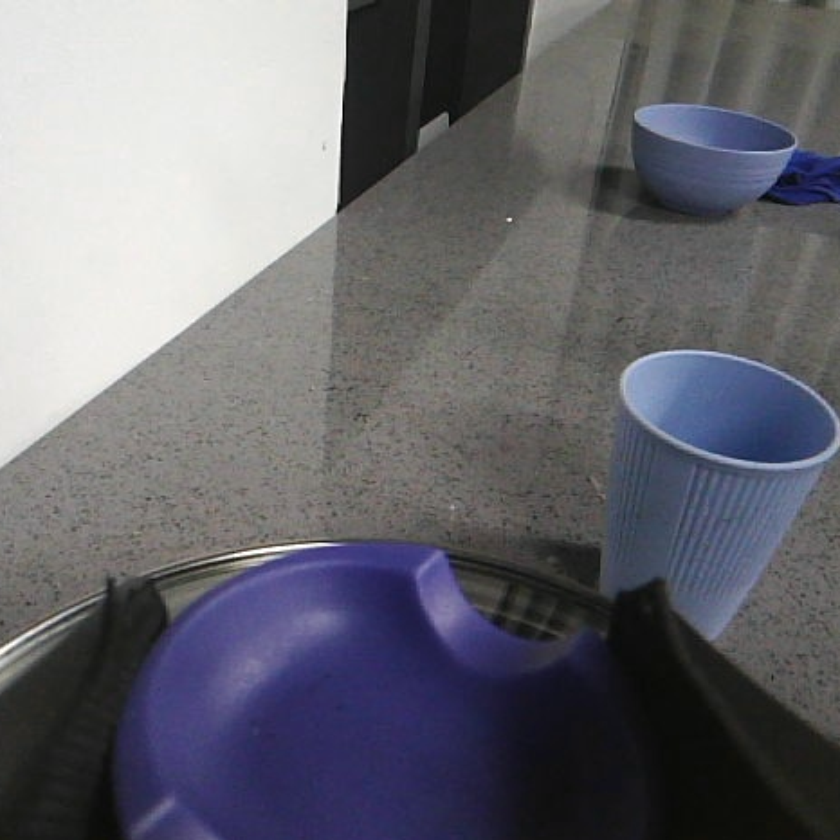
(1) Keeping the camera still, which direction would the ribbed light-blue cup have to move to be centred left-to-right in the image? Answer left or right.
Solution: left
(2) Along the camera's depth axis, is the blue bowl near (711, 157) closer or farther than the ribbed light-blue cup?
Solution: farther
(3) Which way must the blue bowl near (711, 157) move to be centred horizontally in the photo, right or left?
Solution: left
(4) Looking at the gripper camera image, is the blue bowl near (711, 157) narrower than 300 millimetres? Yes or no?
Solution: yes
